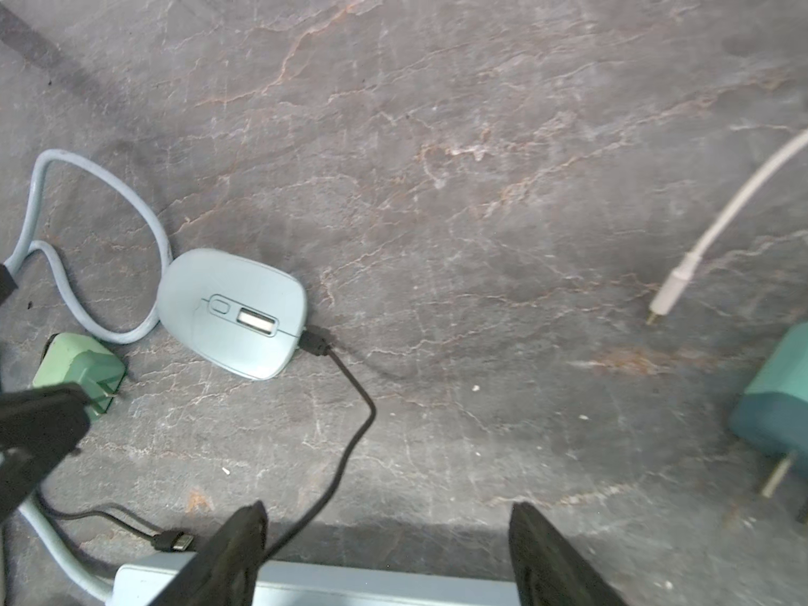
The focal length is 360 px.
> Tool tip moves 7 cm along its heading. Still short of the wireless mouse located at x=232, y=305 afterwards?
yes
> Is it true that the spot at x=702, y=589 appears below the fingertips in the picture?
yes
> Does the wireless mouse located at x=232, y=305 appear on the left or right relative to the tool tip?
left
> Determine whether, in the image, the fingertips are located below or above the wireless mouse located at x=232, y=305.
below
